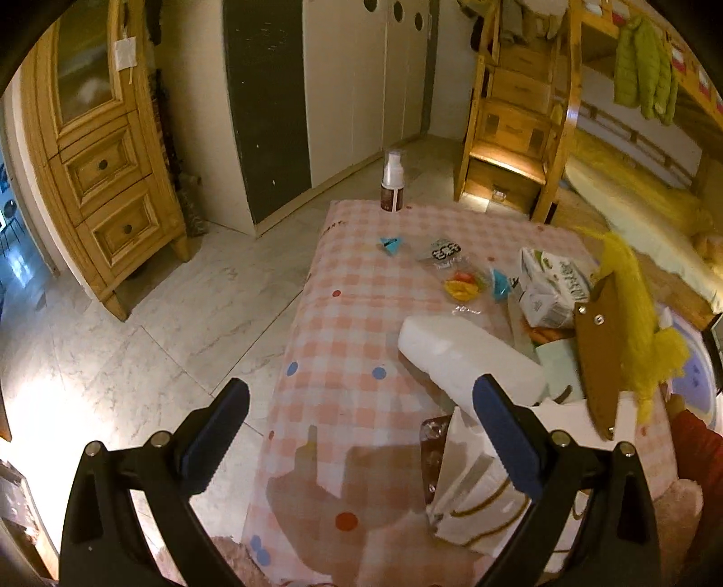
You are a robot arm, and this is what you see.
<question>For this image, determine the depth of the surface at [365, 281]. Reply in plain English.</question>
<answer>Close to 0.30 meters.</answer>
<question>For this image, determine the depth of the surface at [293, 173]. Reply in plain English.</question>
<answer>Close to 1.07 meters.</answer>
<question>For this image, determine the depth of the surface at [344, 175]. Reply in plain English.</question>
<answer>Close to 1.43 meters.</answer>
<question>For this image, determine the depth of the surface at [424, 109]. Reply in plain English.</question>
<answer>Close to 1.97 meters.</answer>
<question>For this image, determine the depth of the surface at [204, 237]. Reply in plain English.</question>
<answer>Close to 1.09 meters.</answer>
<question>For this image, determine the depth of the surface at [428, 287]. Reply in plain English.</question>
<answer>Close to 0.29 meters.</answer>
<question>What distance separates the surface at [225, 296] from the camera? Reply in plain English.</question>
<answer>Close to 0.85 meters.</answer>
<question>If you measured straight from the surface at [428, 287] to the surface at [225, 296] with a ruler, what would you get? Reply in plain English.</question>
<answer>The distance is about 0.77 meters.</answer>
